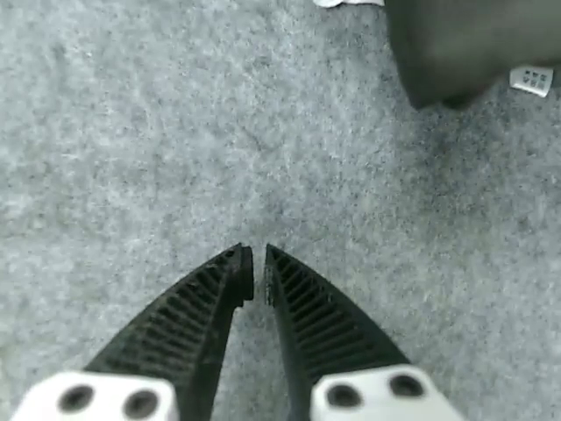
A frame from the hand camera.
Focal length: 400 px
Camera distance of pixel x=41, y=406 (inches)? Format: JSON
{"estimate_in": 2.7}
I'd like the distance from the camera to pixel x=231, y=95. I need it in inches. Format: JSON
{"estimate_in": 5.4}
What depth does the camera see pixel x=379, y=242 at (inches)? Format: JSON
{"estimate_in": 5.6}
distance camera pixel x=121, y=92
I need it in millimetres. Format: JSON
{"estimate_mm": 131}
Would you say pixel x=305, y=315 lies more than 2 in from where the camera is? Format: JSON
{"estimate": true}
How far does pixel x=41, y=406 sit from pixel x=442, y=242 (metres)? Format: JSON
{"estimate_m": 0.130}
